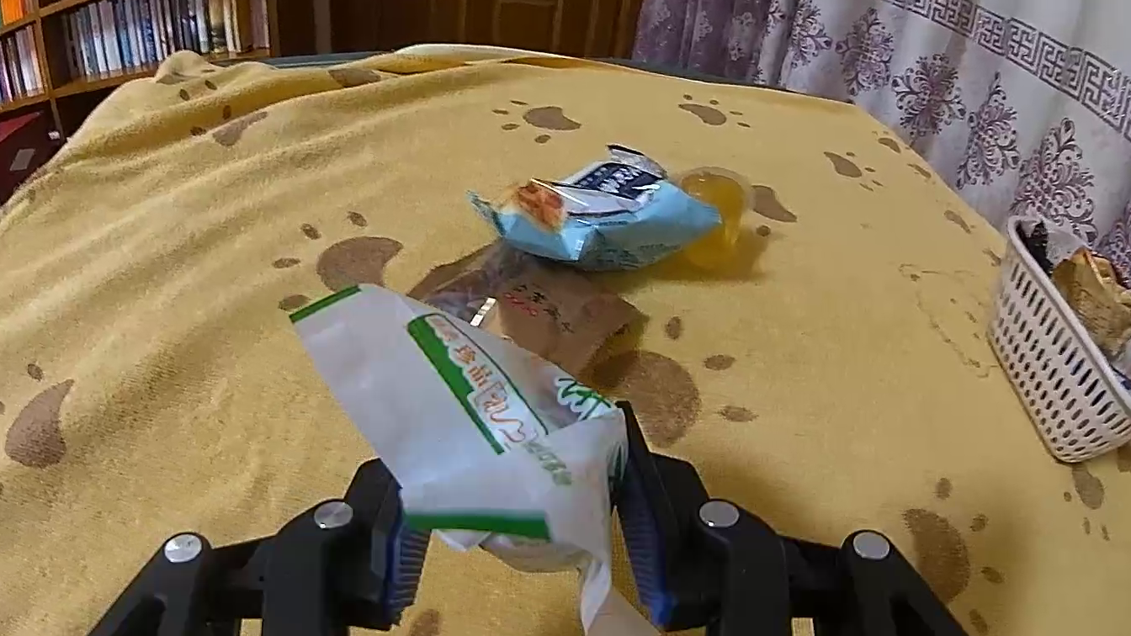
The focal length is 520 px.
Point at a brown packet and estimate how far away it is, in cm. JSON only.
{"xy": [552, 310], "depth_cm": 19.8}
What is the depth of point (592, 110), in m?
0.392
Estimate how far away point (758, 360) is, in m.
0.211
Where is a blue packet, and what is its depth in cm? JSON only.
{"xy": [617, 216], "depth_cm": 21.4}
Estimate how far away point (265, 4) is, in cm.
92.6
